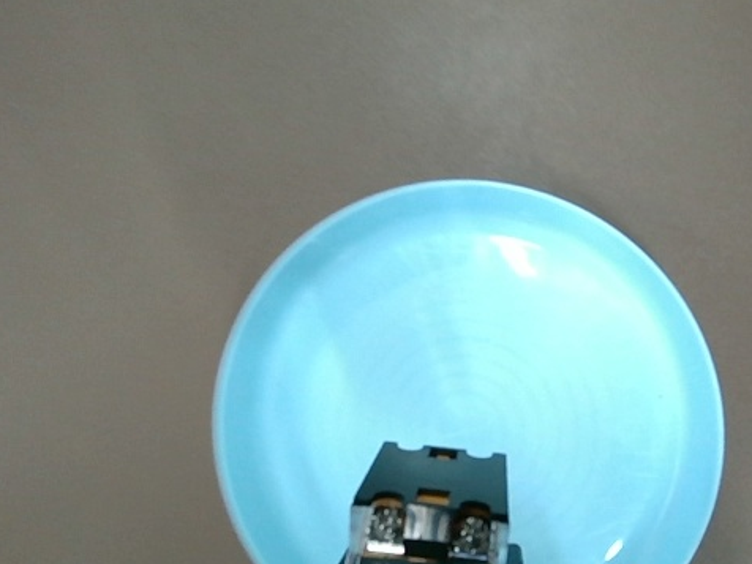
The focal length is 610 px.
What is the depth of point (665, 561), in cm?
22.5
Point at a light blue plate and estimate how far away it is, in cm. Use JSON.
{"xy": [476, 316], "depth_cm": 23.3}
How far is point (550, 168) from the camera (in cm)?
22.8
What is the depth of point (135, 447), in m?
0.25
